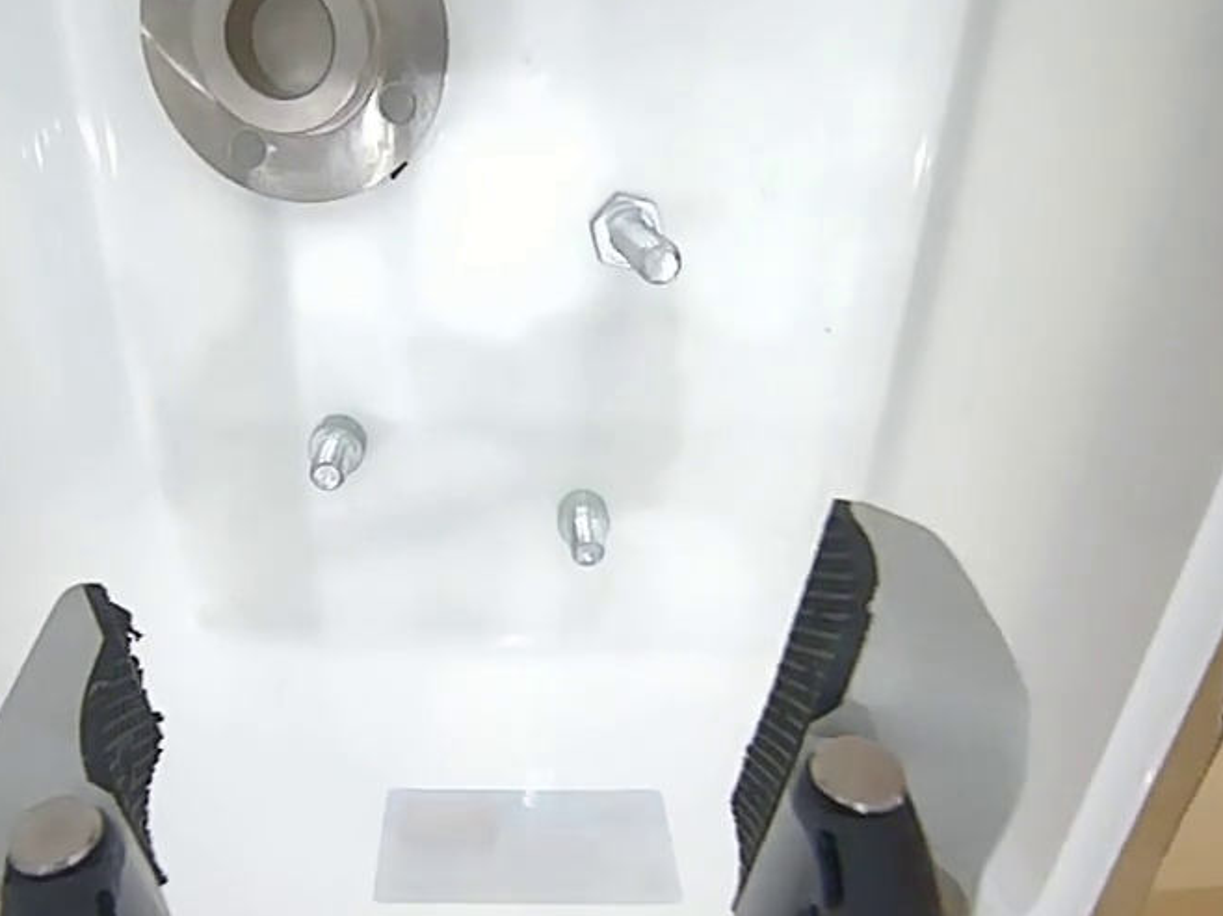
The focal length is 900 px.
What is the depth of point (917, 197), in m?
0.183
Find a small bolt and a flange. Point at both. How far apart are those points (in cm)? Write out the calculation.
Small bolt: pixel (337, 443), depth ≈ 20.5 cm
Flange: pixel (296, 13), depth ≈ 14.9 cm
Gap in the image plane ≈ 6.6 cm
Depth gap = 20.5 − 14.9 = 5.6 cm
Total distance = √(gap in the image plane² + depth gap²) = √(6.6² + 5.6²) = 8.7 cm
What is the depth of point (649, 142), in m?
0.177
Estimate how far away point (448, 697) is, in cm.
24.7
